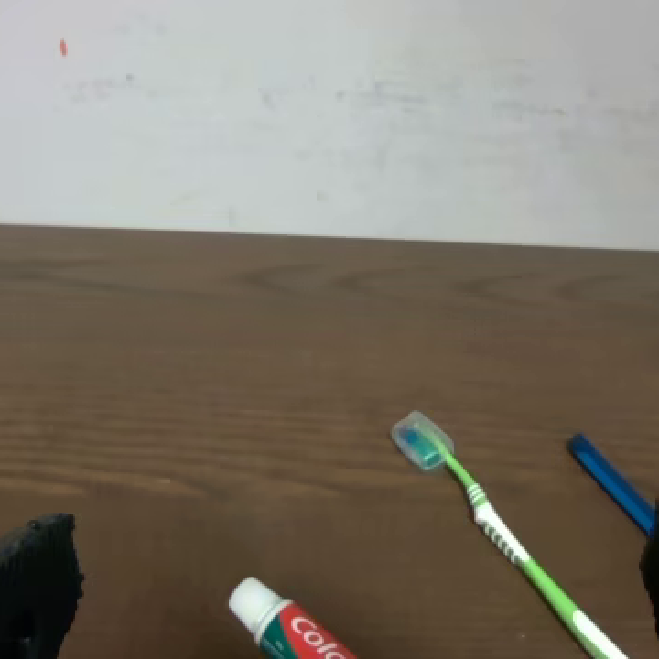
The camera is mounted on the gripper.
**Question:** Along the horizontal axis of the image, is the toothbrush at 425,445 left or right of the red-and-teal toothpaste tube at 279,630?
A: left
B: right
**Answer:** B

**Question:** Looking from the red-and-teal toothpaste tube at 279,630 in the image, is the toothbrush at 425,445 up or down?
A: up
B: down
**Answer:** A

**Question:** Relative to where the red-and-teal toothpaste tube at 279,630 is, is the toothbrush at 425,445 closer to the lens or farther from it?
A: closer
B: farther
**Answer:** B

